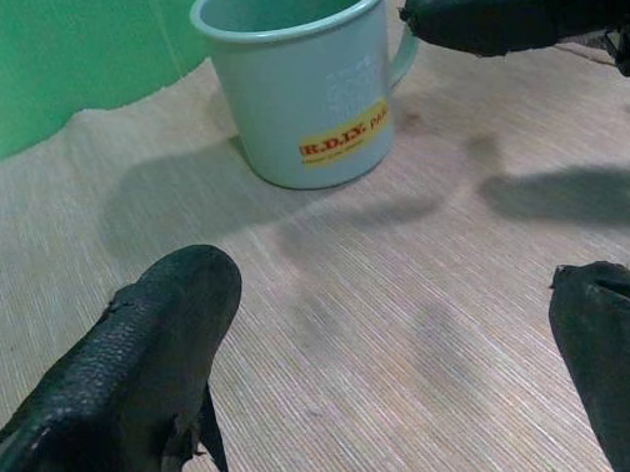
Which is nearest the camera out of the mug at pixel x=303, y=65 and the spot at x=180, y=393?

Comparing the mug at pixel x=303, y=65 and the spot at x=180, y=393, the smaller distance from the camera belongs to the spot at x=180, y=393.

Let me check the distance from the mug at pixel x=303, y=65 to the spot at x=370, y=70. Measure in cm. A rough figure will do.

The distance separating the mug at pixel x=303, y=65 and the spot at x=370, y=70 is roughly 3 cm.

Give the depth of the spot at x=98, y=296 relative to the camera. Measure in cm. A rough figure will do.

The estimated depth of the spot at x=98, y=296 from the camera is 22 cm.

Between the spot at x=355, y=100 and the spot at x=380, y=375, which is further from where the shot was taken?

From the camera's viewpoint, the farther of the spot at x=380, y=375 and the spot at x=355, y=100 is the spot at x=355, y=100.

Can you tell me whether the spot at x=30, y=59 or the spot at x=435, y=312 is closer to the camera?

In the depth comparison of the spot at x=30, y=59 and the spot at x=435, y=312, the closer one is the spot at x=435, y=312.

